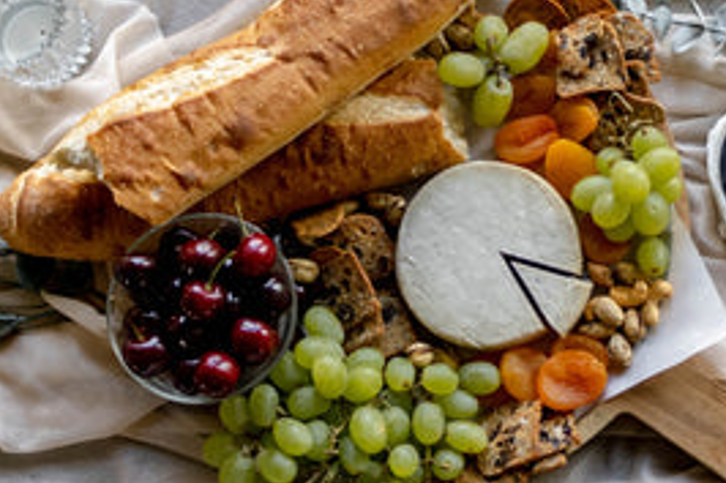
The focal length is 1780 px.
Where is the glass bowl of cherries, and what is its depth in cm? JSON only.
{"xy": [200, 306], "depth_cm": 90.0}
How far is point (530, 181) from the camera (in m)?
0.98
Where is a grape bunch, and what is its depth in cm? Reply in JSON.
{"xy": [356, 440], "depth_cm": 94.4}
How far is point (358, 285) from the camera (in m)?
0.96
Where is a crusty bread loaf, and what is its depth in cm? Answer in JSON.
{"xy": [252, 85], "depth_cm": 91.9}
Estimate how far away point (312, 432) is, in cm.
94.3
